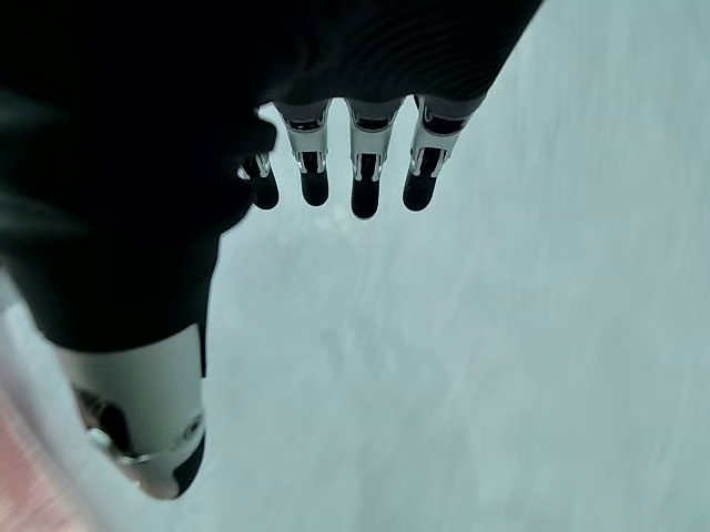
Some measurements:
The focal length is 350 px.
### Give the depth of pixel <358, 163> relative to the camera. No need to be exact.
0.16 meters

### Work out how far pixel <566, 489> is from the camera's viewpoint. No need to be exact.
0.27 meters

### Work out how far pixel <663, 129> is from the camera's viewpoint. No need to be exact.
0.30 meters

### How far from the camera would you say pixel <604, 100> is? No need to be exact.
0.29 meters

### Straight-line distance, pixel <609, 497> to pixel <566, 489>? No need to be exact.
0.04 meters

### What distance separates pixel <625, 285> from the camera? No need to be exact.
0.29 meters

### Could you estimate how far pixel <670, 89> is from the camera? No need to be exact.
0.30 meters

